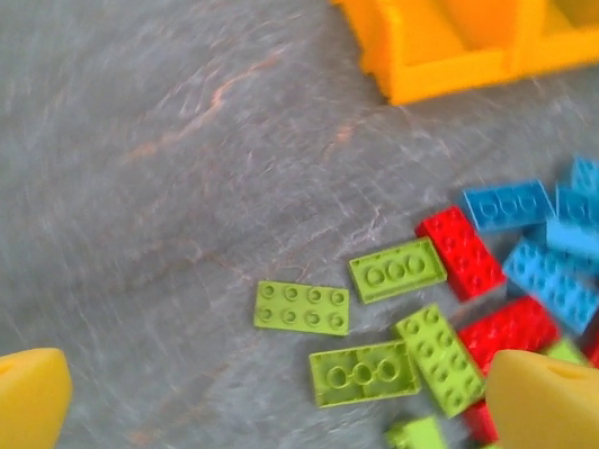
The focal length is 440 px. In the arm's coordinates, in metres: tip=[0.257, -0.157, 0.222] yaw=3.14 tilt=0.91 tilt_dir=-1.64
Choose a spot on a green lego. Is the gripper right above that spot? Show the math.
Green lego: at (391, 272)
Going straight down, the gripper lands at: (254, 404)
Error right in the picture ≈ 0.096 m
Error up in the picture ≈ 0.085 m
Picture right, in the arm's axes = (cos(yaw), sin(yaw)) = (cos(3.14), sin(3.14)) = (-1.000, 0.002)
Picture up, in the arm's axes = (-sin(yaw), cos(yaw)) = (-0.002, -1.000)
Move = error right × picture right + error up × picture up = 0.096 × (-1.000, 0.002) + 0.085 × (-0.002, -1.000) = (-0.096, -0.085) m
New position = tip + move = (0.257, -0.157) + (-0.096, -0.085) = (0.161, -0.242) m
Distance to move = √((-0.096)² + (-0.085)²) = 0.128 m
Lined up (within 0.02 m)? 0.128 ≥ 0.02, so no
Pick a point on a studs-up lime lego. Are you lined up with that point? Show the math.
Studs-up lime lego: at (288, 306)
Going straight down, the gripper lands at: (254, 404)
Error right in the picture ≈ 0.023 m
Error up in the picture ≈ 0.061 m
Picture right, in the arm's axes = (cos(yaw), sin(yaw)) = (cos(3.14), sin(3.14)) = (-1.000, 0.002)
Picture up, in the arm's axes = (-sin(yaw), cos(yaw)) = (-0.002, -1.000)
Move = error right × picture right + error up × picture up = 0.023 × (-1.000, 0.002) + 0.061 × (-0.002, -1.000) = (-0.023, -0.061) m
New position = tip + move = (0.257, -0.157) + (-0.023, -0.061) = (0.234, -0.218) m
Distance to move = √((-0.023)² + (-0.061)²) = 0.065 m
Lined up (within 0.02 m)? 0.065 ≥ 0.02, so no
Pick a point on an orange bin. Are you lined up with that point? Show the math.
Orange bin: at (450, 14)
Going straight down, the gripper lands at: (254, 404)
Error right in the picture ≈ 0.187 m
Error up in the picture ≈ 0.346 m
Picture right, in the arm's axes = (cos(yaw), sin(yaw)) = (cos(3.14), sin(3.14)) = (-1.000, 0.002)
Picture up, in the arm's axes = (-sin(yaw), cos(yaw)) = (-0.002, -1.000)
Move = error right × picture right + error up × picture up = 0.187 × (-1.000, 0.002) + 0.346 × (-0.002, -1.000) = (-0.188, -0.346) m
New position = tip + move = (0.257, -0.157) + (-0.188, -0.346) = (0.069, -0.503) m
Distance to move = √((-0.188)² + (-0.346)²) = 0.394 m
Lined up (within 0.02 m)? 0.394 ≥ 0.02, so no
